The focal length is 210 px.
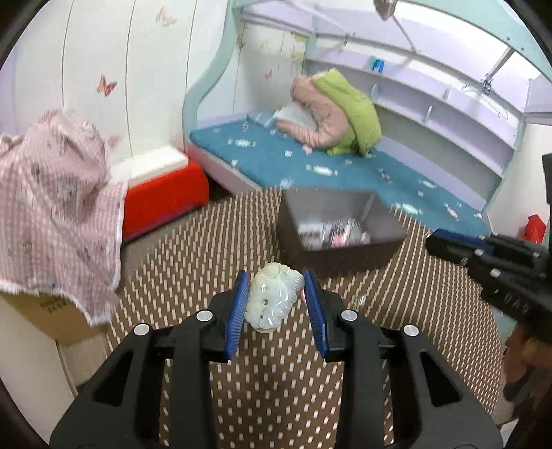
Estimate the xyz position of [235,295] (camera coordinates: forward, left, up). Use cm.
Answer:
(9.4, 1.9, -3.4)

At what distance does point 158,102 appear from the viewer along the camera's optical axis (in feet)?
3.245

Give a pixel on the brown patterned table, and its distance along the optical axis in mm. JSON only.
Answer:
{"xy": [194, 262], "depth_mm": 234}

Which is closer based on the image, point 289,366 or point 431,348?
point 431,348

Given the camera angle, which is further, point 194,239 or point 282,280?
point 194,239

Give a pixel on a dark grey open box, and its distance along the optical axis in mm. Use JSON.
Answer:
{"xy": [340, 223], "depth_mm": 314}

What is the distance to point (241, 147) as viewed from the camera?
1.149 metres

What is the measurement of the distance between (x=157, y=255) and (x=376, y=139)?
144.4cm

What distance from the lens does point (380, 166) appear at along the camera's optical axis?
1270 millimetres

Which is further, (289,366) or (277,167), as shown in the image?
(277,167)

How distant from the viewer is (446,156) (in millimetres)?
1139

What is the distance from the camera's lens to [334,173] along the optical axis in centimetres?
107.1

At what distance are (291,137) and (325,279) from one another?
1314mm

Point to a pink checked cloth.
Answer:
(58, 207)

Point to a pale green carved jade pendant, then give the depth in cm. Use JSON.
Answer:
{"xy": [274, 298], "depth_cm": 11.8}

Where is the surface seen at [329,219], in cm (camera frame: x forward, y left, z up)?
(30.2, -7.7, 0.5)

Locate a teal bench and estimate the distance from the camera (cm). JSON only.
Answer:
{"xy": [345, 172], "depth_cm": 110.3}

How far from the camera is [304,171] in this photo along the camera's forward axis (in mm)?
1035

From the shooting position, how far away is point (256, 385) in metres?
0.144

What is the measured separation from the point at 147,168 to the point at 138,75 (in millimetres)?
569

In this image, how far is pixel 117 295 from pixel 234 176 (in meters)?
0.767

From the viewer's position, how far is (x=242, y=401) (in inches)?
5.12
